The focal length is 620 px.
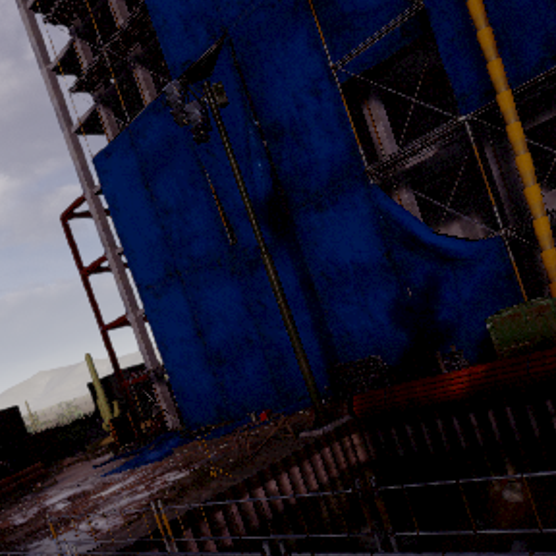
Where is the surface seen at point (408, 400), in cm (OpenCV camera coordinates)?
(371, 354, 1727)

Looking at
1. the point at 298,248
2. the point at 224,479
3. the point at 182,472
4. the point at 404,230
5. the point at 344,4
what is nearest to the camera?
the point at 224,479

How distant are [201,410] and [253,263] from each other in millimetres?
9294

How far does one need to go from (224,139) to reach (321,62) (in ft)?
22.2

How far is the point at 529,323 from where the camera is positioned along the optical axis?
1796cm

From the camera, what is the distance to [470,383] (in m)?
16.0

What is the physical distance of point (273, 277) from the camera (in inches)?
772

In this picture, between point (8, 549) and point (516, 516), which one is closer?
point (516, 516)

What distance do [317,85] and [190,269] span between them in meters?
11.1

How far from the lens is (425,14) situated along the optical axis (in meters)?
22.7

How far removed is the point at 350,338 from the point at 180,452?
8.65 m

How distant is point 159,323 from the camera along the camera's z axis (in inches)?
1330

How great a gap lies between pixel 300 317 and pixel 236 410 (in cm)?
691

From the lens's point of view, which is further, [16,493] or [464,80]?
[16,493]

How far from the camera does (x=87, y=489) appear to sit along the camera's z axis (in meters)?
24.3

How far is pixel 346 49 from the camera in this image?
24407 millimetres

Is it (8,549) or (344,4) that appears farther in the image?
(344,4)

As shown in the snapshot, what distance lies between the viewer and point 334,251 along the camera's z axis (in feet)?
83.7

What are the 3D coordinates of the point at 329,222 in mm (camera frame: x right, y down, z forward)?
(2064, -2042, 25492)

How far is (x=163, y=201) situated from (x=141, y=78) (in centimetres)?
709

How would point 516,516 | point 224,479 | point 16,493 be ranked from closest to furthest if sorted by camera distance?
point 516,516 < point 224,479 < point 16,493

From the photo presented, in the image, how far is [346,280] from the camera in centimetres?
2532

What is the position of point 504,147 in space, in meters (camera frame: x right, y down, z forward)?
(7.88, -4.34, 22.57)
